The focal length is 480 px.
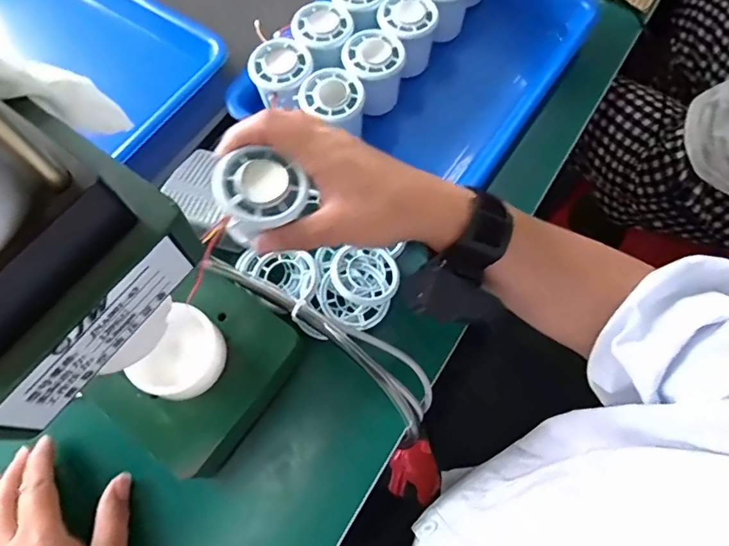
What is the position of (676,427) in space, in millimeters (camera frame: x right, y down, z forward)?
(171, 85, 265)

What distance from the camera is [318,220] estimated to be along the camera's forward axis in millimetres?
295

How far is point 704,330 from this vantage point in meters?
0.289

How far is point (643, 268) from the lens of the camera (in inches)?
15.03

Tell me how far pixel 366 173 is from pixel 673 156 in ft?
2.056

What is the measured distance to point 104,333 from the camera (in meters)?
0.167

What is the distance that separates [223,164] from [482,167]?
11.27 inches

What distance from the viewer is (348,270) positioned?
15.73 inches

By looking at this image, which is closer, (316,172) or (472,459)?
(316,172)

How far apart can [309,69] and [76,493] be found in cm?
38.3

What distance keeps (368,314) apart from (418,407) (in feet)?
0.272

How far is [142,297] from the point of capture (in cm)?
17.4

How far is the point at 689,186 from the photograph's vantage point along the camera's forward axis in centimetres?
69.7

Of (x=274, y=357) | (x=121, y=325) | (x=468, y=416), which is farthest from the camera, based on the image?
(x=468, y=416)

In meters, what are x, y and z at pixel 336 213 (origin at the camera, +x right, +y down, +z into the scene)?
(-0.017, -0.036, 0.295)

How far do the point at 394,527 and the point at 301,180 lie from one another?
1.550 feet

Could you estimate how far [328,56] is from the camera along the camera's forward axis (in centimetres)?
44.8

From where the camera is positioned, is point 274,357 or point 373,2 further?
point 373,2

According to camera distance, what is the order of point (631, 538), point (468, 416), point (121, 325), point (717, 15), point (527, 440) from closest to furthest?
1. point (121, 325)
2. point (631, 538)
3. point (527, 440)
4. point (468, 416)
5. point (717, 15)

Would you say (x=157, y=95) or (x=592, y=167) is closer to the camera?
(x=157, y=95)

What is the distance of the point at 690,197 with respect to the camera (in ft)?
2.303

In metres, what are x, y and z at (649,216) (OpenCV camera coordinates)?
(0.464, -0.092, 0.788)

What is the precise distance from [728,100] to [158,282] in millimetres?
800
